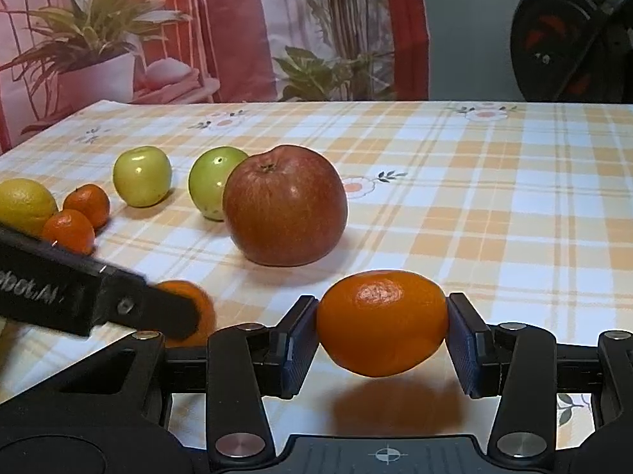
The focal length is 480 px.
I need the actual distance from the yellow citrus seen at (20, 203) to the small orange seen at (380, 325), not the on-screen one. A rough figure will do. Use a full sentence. A straight line from the yellow citrus seen at (20, 203) to the small orange seen at (380, 325) would be 29 cm long.
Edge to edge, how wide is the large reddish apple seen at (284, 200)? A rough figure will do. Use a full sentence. To grasp the large reddish apple seen at (284, 200), the gripper must open about 6 cm.
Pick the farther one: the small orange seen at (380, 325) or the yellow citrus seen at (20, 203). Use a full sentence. Of the small orange seen at (380, 325) and the yellow citrus seen at (20, 203), the camera is farther from the yellow citrus.
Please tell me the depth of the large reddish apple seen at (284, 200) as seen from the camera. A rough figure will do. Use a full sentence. The estimated depth of the large reddish apple seen at (284, 200) from the camera is 23 cm.
